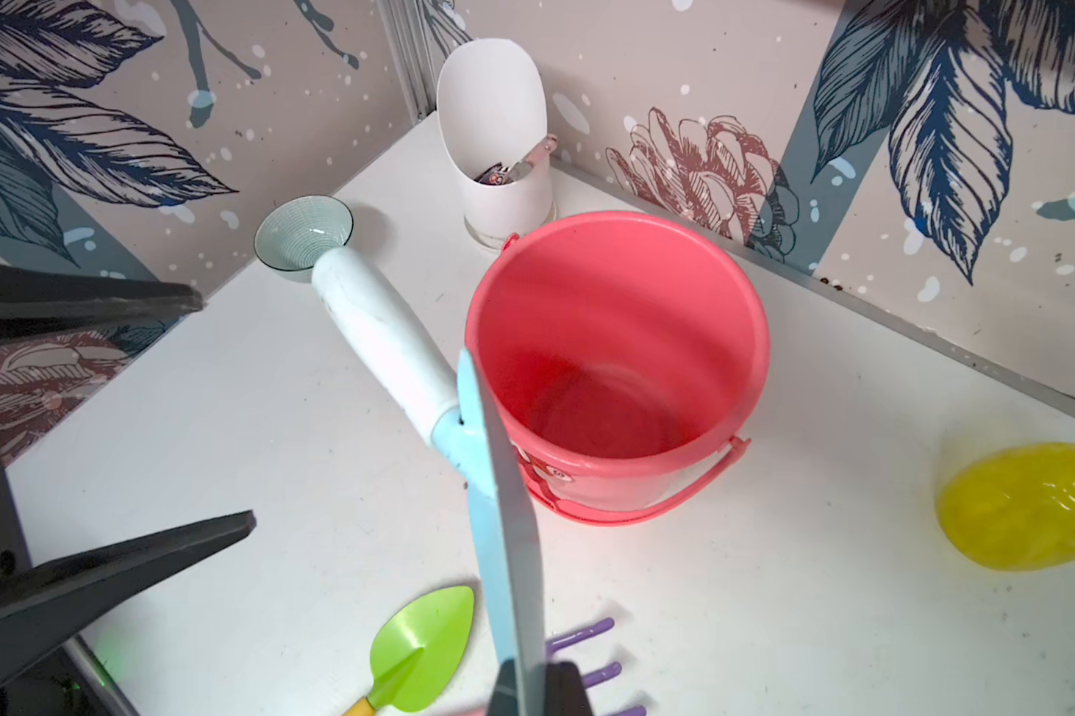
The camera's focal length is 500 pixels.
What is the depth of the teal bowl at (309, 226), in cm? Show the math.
True size ≈ 11.0 cm
Opposite edges: (269, 267), (336, 199)
Apparent size = sqrt((336 - 269)^2 + (267 - 199)^2) = 95 px
Depth = focal length * true size / apparent size = 500 * 11.0 / 95 = 57.9 cm
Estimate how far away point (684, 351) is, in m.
0.449
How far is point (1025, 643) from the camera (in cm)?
40.6
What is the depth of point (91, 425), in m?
0.537
